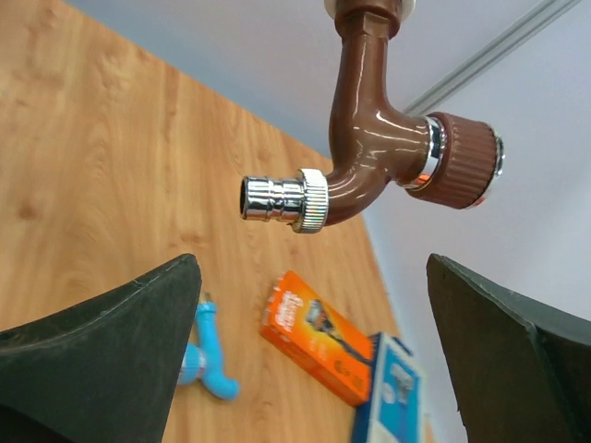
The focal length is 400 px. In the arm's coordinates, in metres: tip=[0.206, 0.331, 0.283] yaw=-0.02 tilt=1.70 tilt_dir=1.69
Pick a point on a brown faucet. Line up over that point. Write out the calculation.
Brown faucet: pixel (434, 152)
Where the gripper would land: below the image
Error right in the image ≈ 0.012 m
Error up in the image ≈ 0.028 m
Image right, in the arm's axes = (cos(yaw), sin(yaw)) = (cos(-0.02), sin(-0.02)) = (1.000, -0.020)
Image up, in the arm's axes = (-sin(yaw), cos(yaw)) = (0.020, 1.000)
Move = error right × image right + error up × image up = 0.012 × (1.000, -0.020) + 0.028 × (0.020, 1.000) = (0.013, 0.028) m
New position = tip + move = (0.206, 0.331) + (0.013, 0.028) = (0.219, 0.359) m
Distance to move = √(0.013² + 0.028²) = 0.031 m
Already lined up (within 0.02 m)? 0.031 ≥ 0.02, so no
